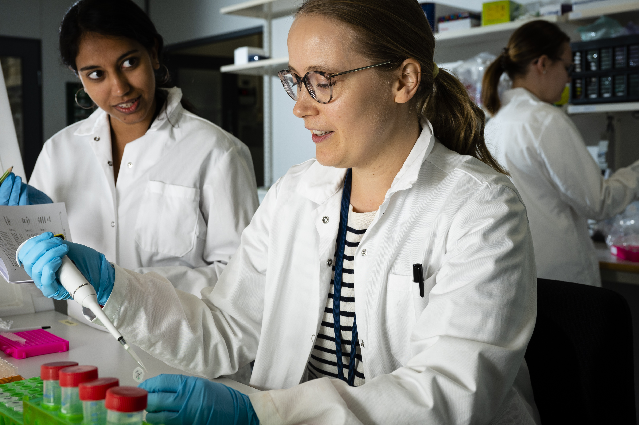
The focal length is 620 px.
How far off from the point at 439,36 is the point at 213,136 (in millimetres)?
1756

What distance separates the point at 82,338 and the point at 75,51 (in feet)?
2.52

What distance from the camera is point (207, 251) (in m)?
1.71

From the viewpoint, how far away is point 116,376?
114 centimetres

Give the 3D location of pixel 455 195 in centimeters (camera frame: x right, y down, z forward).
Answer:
(24, -3, 108)

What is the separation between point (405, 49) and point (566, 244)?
59.2 inches

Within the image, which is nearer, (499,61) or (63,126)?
(499,61)

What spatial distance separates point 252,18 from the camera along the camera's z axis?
4.87m

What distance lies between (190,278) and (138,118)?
0.49 meters

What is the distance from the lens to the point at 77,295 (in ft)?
3.17

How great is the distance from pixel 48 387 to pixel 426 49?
87cm

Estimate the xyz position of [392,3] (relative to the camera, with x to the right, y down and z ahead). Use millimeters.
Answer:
(133, -378, 1121)

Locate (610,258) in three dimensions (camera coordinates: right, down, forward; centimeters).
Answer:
(112, 18, 243)

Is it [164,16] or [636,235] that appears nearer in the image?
[636,235]

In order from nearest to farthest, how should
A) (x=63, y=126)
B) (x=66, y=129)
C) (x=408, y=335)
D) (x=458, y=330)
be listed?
(x=458, y=330) → (x=408, y=335) → (x=66, y=129) → (x=63, y=126)

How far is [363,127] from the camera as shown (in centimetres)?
110

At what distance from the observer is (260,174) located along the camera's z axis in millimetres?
5851

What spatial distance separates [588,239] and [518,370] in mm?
1491

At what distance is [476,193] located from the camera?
107 centimetres

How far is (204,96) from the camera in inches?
235

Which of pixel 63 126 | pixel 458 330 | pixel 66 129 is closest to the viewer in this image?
pixel 458 330

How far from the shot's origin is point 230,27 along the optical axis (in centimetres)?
510

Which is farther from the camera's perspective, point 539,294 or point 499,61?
point 499,61
